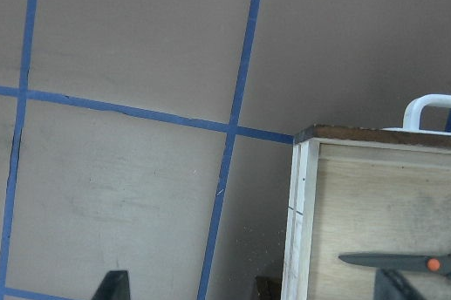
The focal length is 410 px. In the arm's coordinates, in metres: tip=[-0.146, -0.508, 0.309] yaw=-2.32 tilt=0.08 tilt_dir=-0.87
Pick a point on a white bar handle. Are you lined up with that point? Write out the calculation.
White bar handle: pixel (440, 101)
Where the gripper would land: (236, 175)
Offset right in the picture ≈ 0.173 m
Offset up in the picture ≈ 0.074 m
Picture right, in the arm's axes = (cos(yaw), sin(yaw)) = (cos(-2.32), sin(-2.32)) = (-0.681, -0.732)
Picture up, in the arm's axes = (-sin(yaw), cos(yaw)) = (0.732, -0.681)
Move = offset right * picture right + offset up * picture up = 0.173 * (-0.681, -0.732) + 0.074 * (0.732, -0.681) = (-0.064, -0.177) m
Goal = tip + move = (-0.146, -0.508) + (-0.064, -0.177) = (-0.210, -0.685) m
Distance to move = sqrt((-0.064)^2 + (-0.177)^2) = 0.188 m
Lined up (within 0.02 m)? 0.188 >= 0.02, so no
